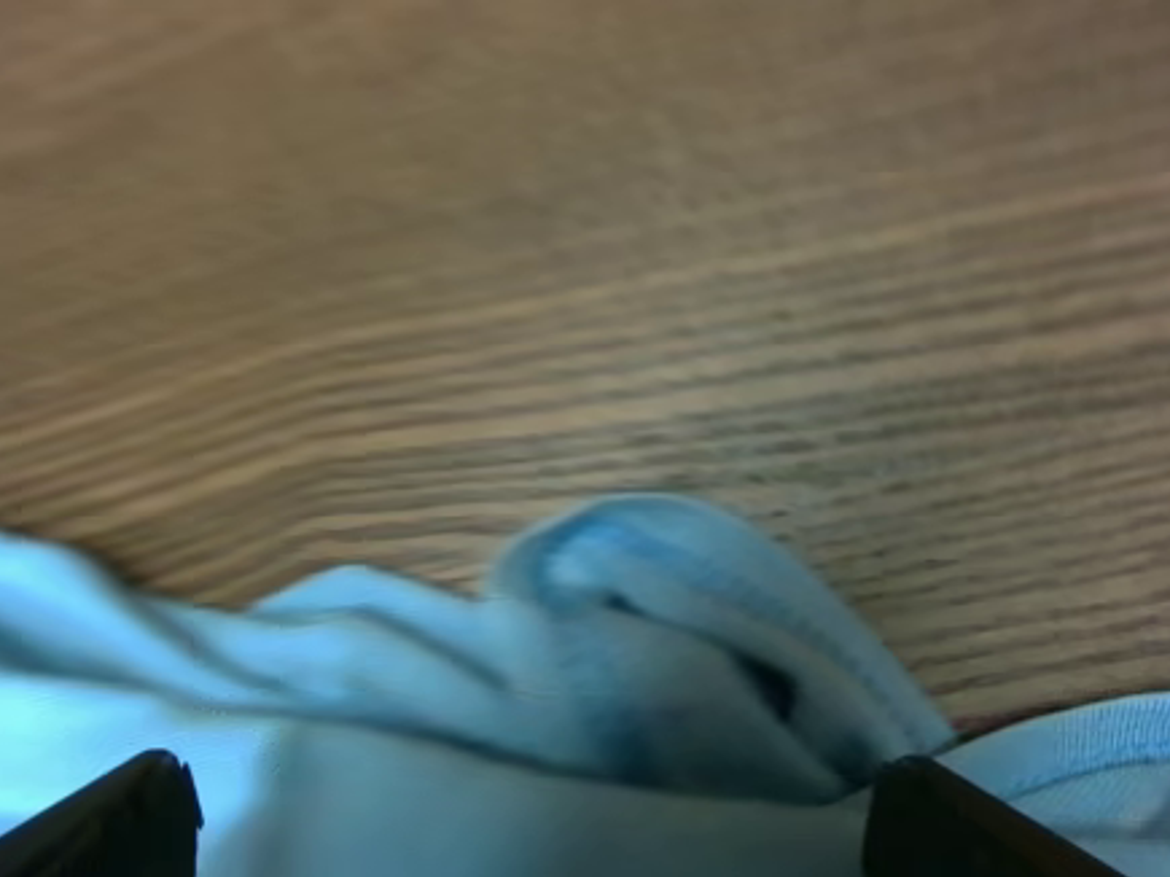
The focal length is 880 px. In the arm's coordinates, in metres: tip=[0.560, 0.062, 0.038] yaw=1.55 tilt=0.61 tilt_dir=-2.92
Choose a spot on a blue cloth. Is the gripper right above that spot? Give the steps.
Blue cloth: at (533, 776)
Where the gripper would land: (575, 747)
Error right in the picture: about -0.006 m
Error up in the picture: about -0.004 m
Picture right, in the arm's axes = (cos(yaw), sin(yaw)) = (cos(1.55), sin(1.55)) = (0.021, 1.000)
Picture up, in the arm's axes = (-sin(yaw), cos(yaw)) = (-1.000, 0.021)
Move = error right * picture right + error up * picture up = -0.006 * (0.021, 1.000) + (-0.004) * (-1.000, 0.021) = (0.004, -0.006) m
Goal = tip + move = (0.560, 0.062) + (0.004, -0.006) = (0.564, 0.056) m
Distance to move = sqrt(0.004^2 + (-0.006)^2) = 0.007 m
Lined up (within 0.02 m)? 0.007 < 0.02, so yes
